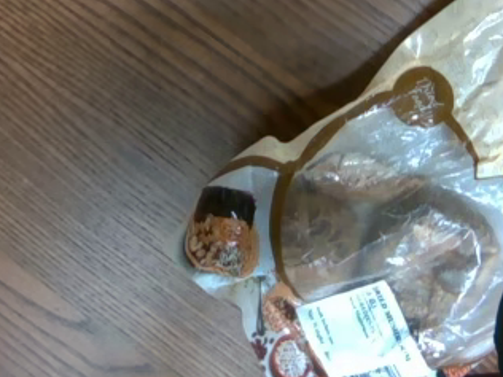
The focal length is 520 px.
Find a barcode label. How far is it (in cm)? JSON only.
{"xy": [362, 342], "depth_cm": 20.8}
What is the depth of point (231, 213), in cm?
20.0
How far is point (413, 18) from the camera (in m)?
0.204
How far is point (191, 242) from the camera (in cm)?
20.2
